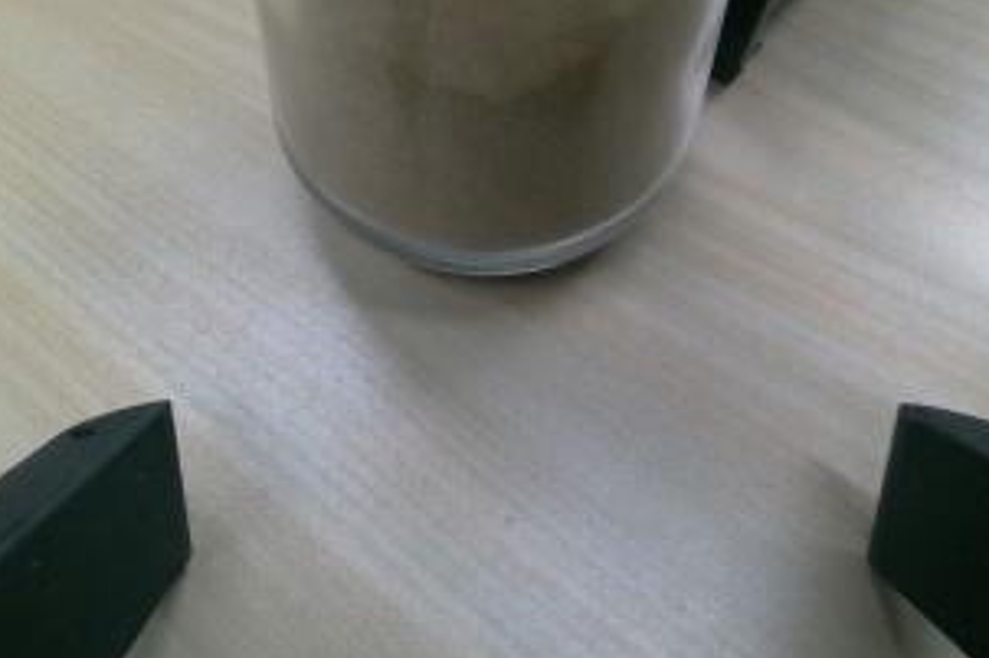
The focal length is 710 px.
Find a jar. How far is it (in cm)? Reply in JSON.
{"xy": [492, 122], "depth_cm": 11.7}
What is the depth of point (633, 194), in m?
0.14
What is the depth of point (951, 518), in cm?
8.7
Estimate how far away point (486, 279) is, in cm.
15.9
